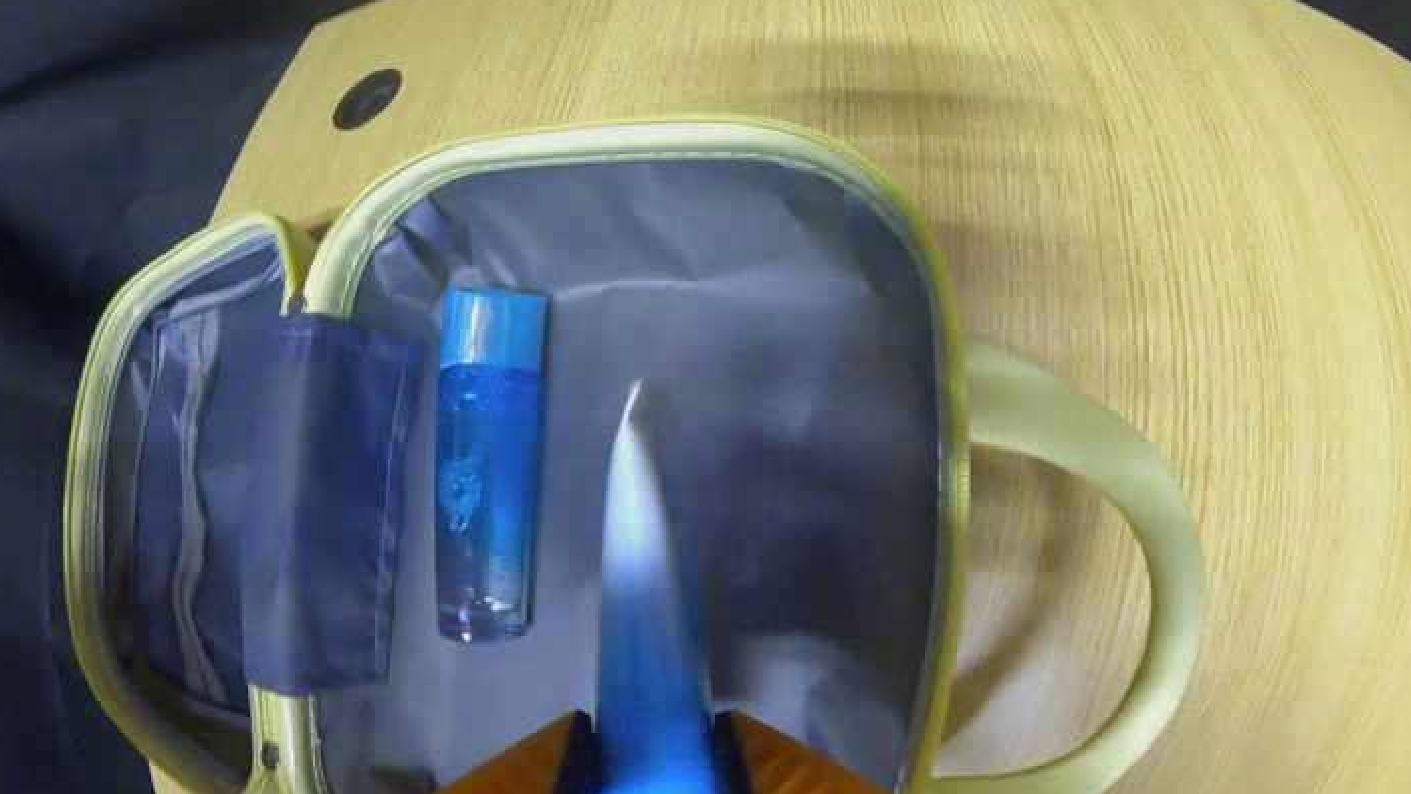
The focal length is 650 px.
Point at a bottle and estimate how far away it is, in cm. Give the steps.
Location: (495, 318)
Edges: (436, 464), (537, 468)
Apparent size = sqrt((537 - 436)^2 + (468 - 464)^2) = 101 px
True size: about 3.7 cm
Distance = focal length * true size / apparent size = 650 * 3.7 / 101 = 23.8 cm
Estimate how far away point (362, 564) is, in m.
0.224
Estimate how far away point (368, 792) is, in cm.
20.7
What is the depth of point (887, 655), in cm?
18.0
